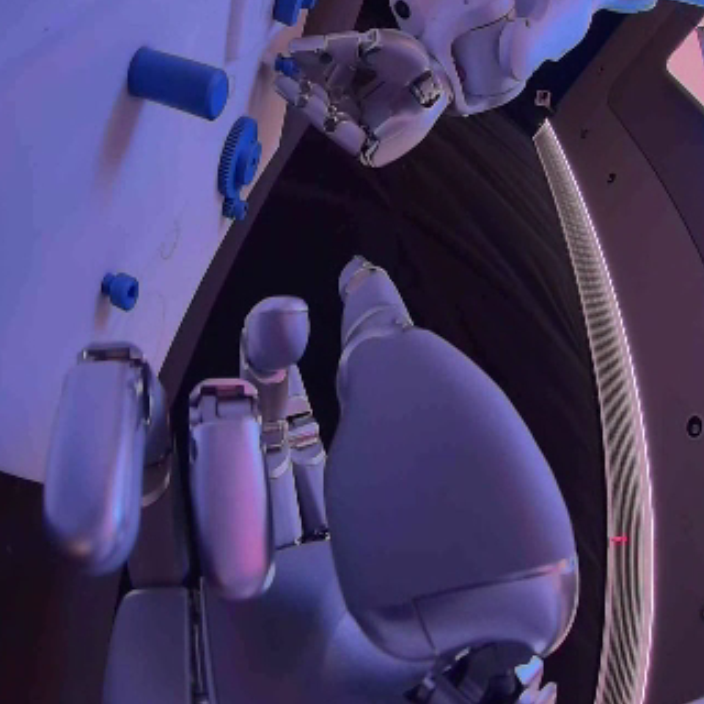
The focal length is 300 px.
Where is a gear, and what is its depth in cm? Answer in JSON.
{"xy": [236, 163], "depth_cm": 22.6}
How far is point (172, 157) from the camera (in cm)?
13.6
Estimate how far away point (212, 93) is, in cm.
7.9
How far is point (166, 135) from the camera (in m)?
0.120
